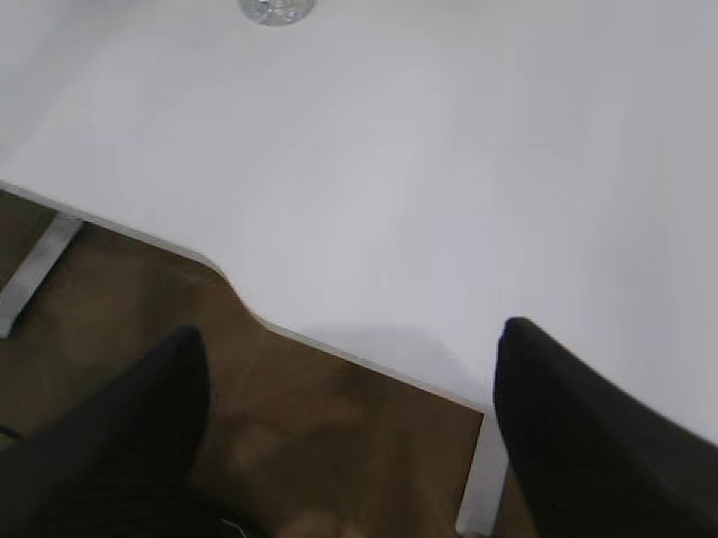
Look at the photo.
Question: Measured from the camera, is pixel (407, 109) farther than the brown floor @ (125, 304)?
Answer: Nope

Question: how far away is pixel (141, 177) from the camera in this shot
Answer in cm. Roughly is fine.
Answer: Somewhere near 34cm.

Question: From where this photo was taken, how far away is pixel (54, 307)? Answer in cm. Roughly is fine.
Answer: 98cm or so.

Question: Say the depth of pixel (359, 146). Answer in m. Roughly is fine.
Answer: 0.35m from the camera.

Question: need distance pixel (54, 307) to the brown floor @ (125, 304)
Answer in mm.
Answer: 126mm or so.

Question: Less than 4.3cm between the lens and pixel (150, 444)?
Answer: Nope

